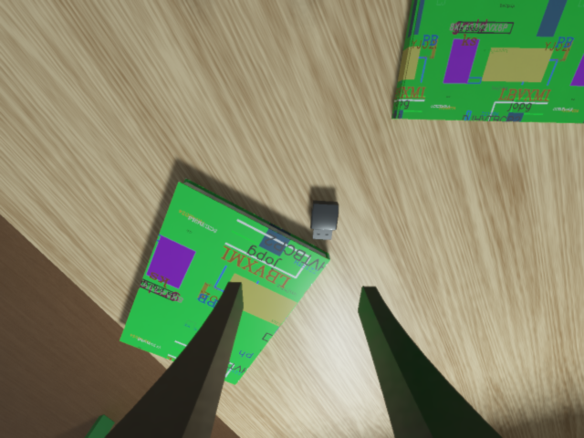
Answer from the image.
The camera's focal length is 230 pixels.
1. Guess how far the plug near (324, 219) is from the lens.
Approx. 16 cm
2. What's the range from the camera to pixel (578, 370)?
Approx. 23 cm
3. What's the z-distance of the book near (203, 267) from the camera?
Approx. 18 cm
4. How far is the plug near (324, 219) to the book near (203, 267)?
Approx. 10 cm
5. what is distance between pixel (531, 276) and pixel (562, 91)
Approx. 14 cm
6. Which one is farther, camera-wise: pixel (307, 426) or pixel (98, 88)?
Pixel (307, 426)
